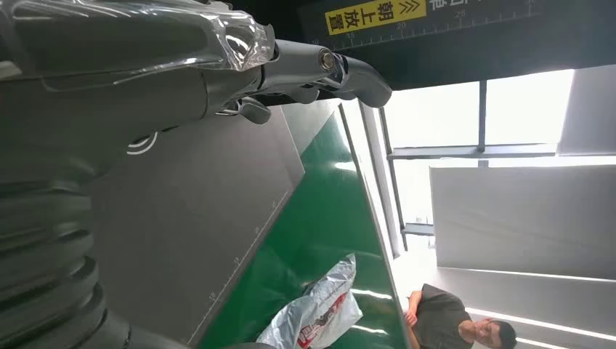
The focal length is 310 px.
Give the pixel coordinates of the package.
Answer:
[320,313]

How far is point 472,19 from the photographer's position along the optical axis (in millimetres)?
258

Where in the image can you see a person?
(450, 320)

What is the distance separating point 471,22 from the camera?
26.0cm

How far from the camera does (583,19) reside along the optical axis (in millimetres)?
232
